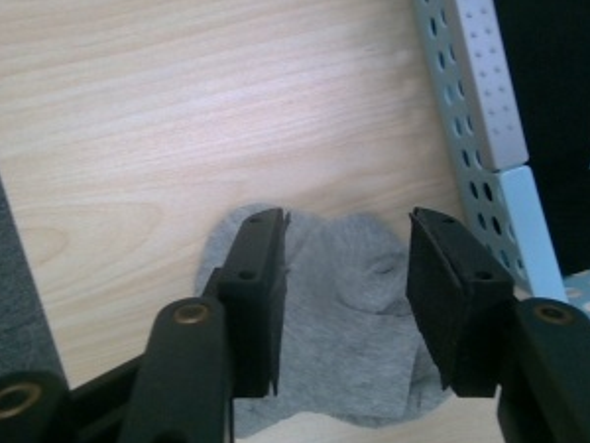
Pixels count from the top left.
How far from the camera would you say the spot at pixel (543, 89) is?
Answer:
approx. 0.199 meters
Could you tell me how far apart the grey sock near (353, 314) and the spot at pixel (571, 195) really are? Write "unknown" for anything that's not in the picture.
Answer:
approx. 0.121 meters
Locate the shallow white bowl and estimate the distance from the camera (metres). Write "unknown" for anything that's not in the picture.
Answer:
unknown
